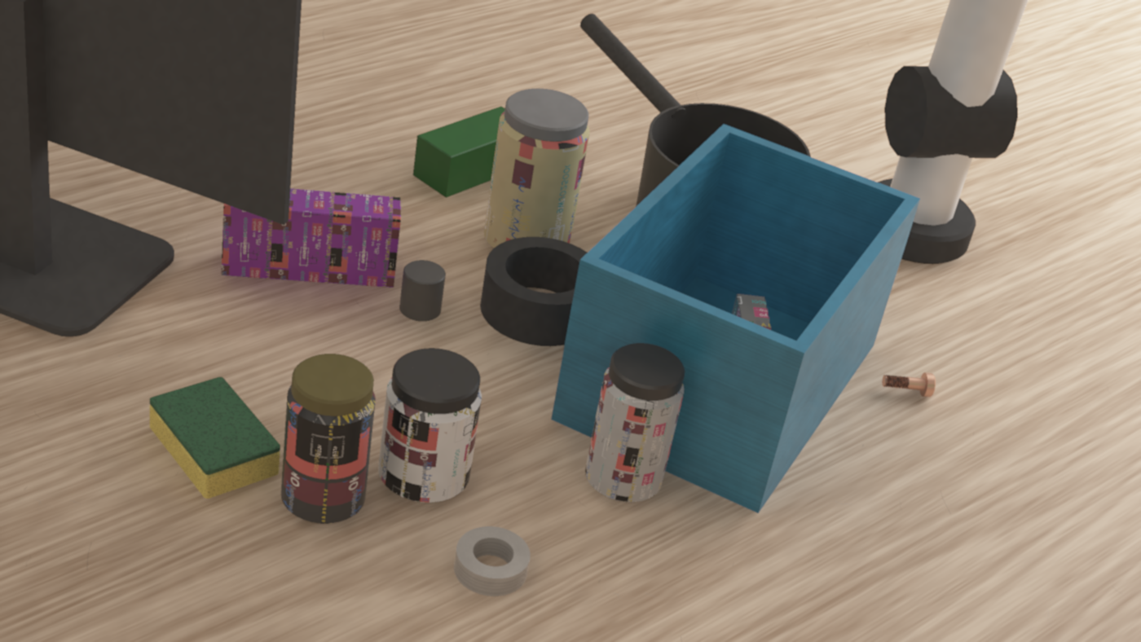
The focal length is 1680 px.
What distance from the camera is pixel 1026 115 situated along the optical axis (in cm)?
210.1

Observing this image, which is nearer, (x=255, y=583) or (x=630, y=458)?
(x=255, y=583)

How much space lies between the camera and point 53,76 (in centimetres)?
141.9

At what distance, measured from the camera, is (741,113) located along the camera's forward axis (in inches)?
70.72

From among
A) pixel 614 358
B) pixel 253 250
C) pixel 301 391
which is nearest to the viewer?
pixel 301 391

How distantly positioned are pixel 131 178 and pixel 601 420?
608 mm

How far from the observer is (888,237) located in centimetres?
147.3

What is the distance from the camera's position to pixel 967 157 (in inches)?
68.28

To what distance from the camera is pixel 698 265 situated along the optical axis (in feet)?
5.50

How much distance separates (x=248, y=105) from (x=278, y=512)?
1.080 feet

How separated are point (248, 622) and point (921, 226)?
87.4 centimetres

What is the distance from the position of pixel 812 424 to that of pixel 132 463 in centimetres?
58.3

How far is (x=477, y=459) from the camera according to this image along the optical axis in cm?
141.1

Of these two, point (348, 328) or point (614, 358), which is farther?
point (348, 328)

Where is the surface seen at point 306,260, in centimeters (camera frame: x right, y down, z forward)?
(-24.7, -5.7, 156.7)

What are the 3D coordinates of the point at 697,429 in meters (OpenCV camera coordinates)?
(0.106, 0.091, 1.397)

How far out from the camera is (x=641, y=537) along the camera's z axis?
1363mm

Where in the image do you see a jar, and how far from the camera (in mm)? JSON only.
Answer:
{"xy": [429, 425], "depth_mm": 1303}
